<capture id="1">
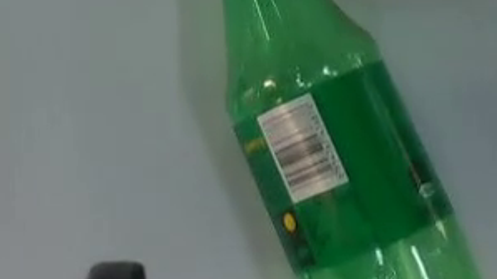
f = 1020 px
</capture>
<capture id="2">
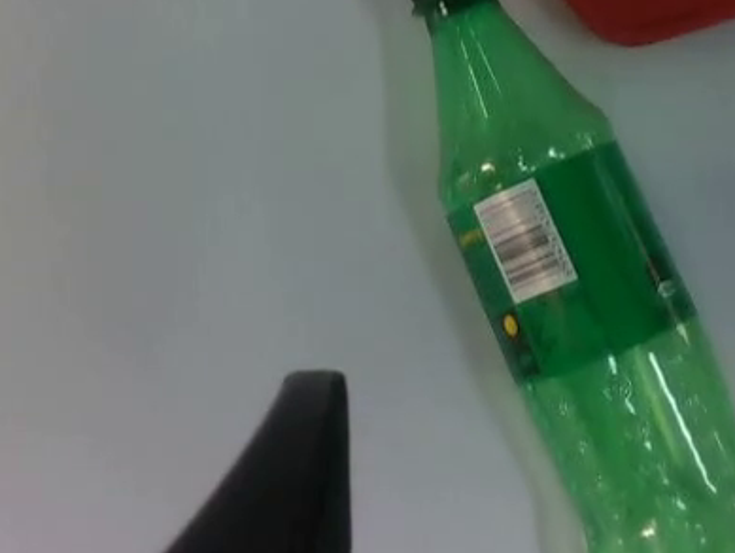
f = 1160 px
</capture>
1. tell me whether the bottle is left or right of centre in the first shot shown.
right
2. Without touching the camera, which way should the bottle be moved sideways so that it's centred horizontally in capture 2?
left
